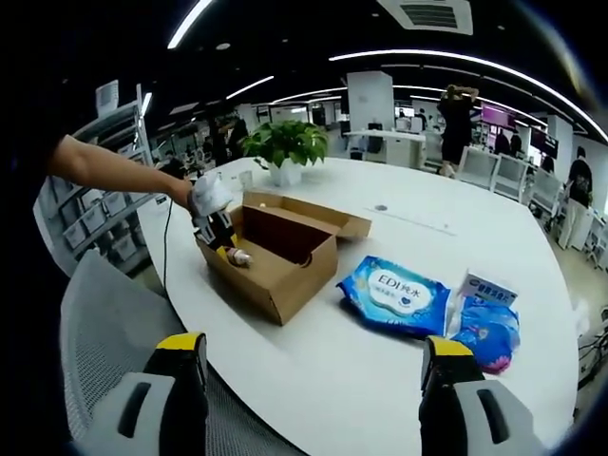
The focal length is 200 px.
Between point <254, 363> and point <434, 169>, the one closer to the camera is point <254, 363>.
Between point <473, 295> and point <438, 183>, the one closer to the camera is point <473, 295>.
Between point <252, 351> and point <339, 315>, the one closer to the camera is point <252, 351>.
From where the picture was taken, point <428, 270> is about 0.365 m away.
Measured in 3D, the distance from point <428, 270> to point <254, 363> is 0.366 m.
